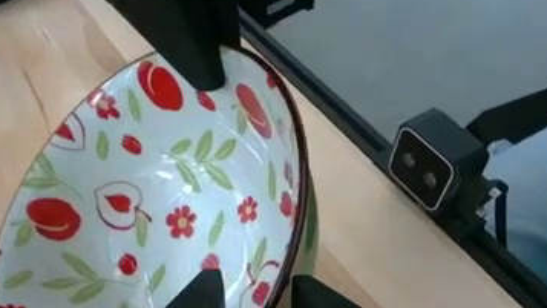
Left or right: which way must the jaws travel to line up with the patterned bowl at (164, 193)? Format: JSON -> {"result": "left"}
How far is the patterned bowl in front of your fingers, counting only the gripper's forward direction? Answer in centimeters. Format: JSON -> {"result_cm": 6.9}
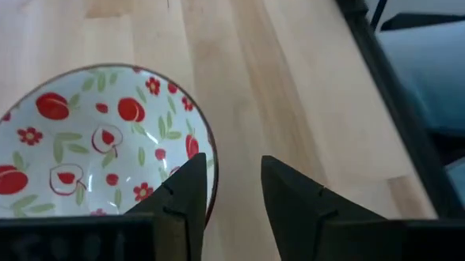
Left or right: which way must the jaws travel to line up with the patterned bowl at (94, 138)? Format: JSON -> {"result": "left"}
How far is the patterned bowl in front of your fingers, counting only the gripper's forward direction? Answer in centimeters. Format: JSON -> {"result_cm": 6.0}
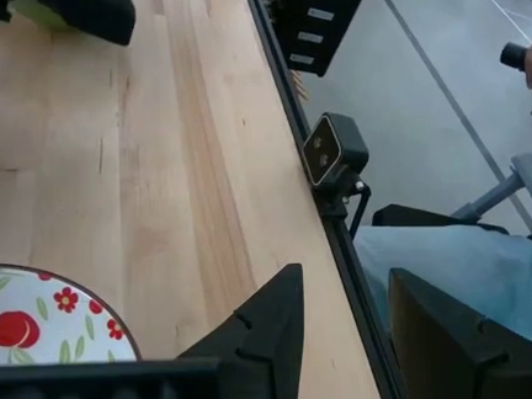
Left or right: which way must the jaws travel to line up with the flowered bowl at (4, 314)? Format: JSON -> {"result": "left"}
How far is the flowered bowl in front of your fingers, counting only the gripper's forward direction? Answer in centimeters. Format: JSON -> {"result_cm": 4.3}
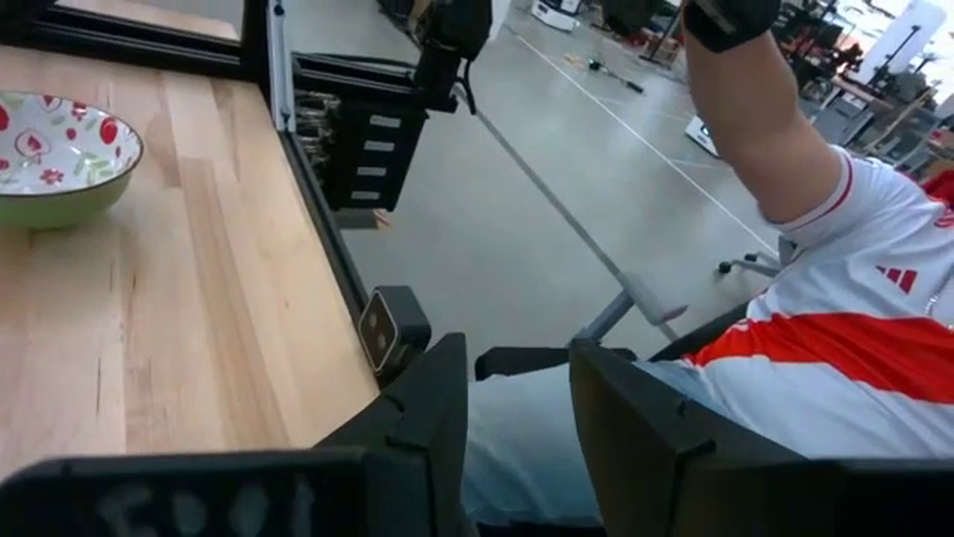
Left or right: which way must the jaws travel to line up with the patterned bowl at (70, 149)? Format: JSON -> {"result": "left"}
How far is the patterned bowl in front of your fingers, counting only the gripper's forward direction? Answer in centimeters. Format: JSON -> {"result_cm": 25.8}
